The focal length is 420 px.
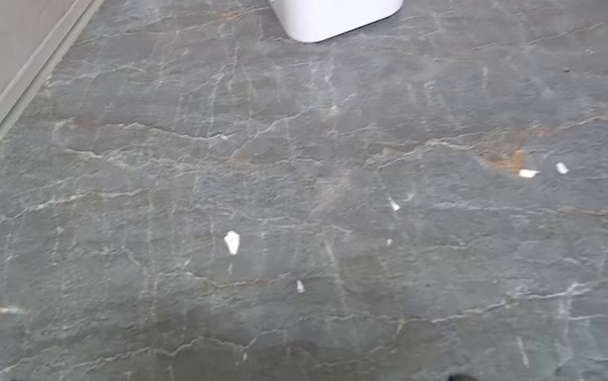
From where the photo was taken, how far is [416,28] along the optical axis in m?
0.252

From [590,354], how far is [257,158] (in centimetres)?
14.0

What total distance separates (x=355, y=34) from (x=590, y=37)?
119mm

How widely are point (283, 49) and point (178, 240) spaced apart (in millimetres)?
126

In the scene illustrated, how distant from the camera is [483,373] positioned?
6.02 inches

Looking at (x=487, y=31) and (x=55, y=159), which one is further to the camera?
(x=487, y=31)

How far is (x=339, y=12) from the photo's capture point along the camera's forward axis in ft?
0.776

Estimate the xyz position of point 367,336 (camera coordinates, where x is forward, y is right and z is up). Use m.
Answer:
(0.158, 0.021, -0.049)

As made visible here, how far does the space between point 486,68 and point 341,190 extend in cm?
10.5

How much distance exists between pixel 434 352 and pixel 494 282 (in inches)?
1.39

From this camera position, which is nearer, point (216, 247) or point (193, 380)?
point (193, 380)

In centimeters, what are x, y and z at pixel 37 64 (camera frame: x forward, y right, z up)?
(31.1, -21.9, 9.7)

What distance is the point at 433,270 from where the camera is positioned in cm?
17.2

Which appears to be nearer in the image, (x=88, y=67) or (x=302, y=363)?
(x=302, y=363)

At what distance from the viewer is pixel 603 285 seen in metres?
0.170

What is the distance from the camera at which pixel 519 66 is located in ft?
0.763

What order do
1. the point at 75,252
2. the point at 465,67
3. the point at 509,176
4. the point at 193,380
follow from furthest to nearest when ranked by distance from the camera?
the point at 465,67 → the point at 509,176 → the point at 75,252 → the point at 193,380

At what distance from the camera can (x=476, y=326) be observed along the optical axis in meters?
0.161

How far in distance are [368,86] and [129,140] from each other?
12.9 centimetres

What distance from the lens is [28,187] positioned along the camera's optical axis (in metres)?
0.194

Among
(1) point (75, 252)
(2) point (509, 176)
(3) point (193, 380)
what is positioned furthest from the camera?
(2) point (509, 176)

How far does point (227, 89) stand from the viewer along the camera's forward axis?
229 mm

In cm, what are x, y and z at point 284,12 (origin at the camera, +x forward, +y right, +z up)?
(23.8, -1.3, 9.5)
